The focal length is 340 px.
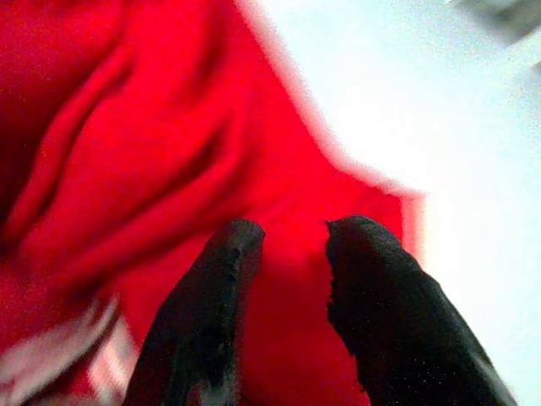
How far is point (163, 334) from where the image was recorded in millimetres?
60

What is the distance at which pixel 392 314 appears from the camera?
0.214 feet

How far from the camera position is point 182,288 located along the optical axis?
67 millimetres

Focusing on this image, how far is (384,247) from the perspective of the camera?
80 mm

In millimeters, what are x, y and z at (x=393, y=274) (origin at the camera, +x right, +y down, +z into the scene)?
(26, 16, 72)

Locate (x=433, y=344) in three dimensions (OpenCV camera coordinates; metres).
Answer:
(0.028, 0.025, 0.058)

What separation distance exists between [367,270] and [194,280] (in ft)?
0.128

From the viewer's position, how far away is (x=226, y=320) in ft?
0.203

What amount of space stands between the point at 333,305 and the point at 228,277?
27 mm

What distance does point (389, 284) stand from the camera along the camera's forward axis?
0.070m

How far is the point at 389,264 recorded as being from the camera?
2.94 inches

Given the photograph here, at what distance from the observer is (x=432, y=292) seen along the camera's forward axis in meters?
0.067

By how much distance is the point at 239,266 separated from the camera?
0.081 meters

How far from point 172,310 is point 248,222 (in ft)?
0.098

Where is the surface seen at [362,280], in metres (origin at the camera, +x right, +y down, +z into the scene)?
(0.022, 0.018, 0.078)
